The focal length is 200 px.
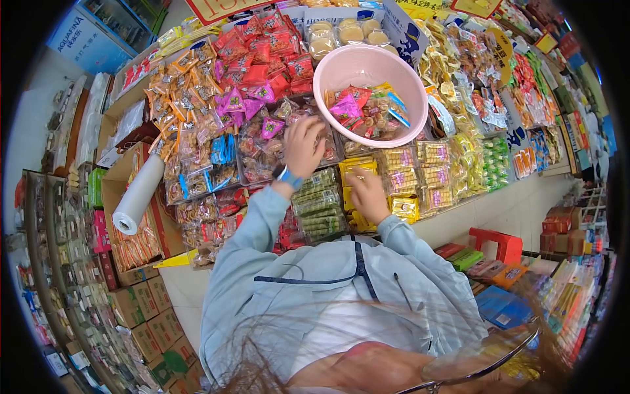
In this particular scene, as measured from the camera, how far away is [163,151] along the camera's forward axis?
1.815 ft

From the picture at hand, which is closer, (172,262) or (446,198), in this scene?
(446,198)

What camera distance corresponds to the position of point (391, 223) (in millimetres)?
461

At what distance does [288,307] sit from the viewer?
0.716 feet

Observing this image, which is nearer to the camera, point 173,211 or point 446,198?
point 446,198

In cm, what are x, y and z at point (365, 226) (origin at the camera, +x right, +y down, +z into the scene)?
(15.0, 7.0, 56.7)

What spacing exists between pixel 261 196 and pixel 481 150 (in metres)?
0.750

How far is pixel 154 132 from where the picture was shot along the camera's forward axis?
1.990 ft

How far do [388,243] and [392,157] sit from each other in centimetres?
23.5

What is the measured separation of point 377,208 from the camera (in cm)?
46.8

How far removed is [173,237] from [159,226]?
0.251 feet

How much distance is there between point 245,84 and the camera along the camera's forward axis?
488 millimetres

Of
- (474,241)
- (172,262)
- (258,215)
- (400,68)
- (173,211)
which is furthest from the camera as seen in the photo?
(474,241)

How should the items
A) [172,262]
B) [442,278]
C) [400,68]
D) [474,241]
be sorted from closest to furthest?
1. [442,278]
2. [400,68]
3. [172,262]
4. [474,241]

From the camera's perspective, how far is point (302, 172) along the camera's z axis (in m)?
0.425

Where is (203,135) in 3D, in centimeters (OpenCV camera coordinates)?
(-31.5, -19.0, 49.8)

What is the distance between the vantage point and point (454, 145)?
52.6 centimetres

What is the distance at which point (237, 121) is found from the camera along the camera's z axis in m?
0.550

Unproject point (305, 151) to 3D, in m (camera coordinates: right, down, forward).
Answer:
(-0.015, -0.104, 0.414)

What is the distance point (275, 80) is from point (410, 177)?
0.487m

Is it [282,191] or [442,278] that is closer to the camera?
[442,278]

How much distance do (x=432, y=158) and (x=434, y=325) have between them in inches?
18.54

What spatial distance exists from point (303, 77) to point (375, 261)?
54.7 centimetres
